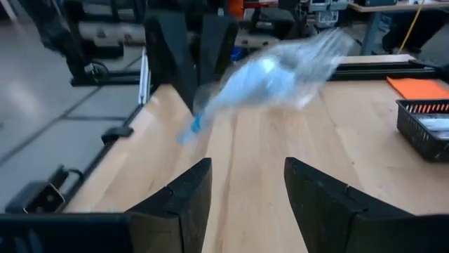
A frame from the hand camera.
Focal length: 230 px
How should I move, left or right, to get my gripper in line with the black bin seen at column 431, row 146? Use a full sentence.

To line up with the black bin seen at column 431, row 146, the gripper must shift right.

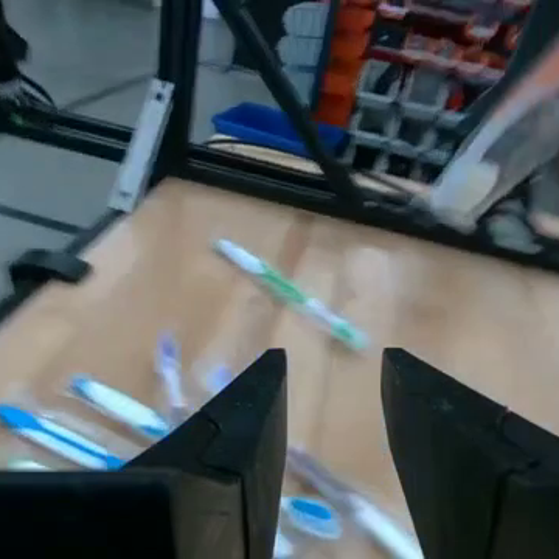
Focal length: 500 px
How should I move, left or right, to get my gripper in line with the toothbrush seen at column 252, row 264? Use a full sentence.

To line up with the toothbrush seen at column 252, row 264, the gripper must shift left.

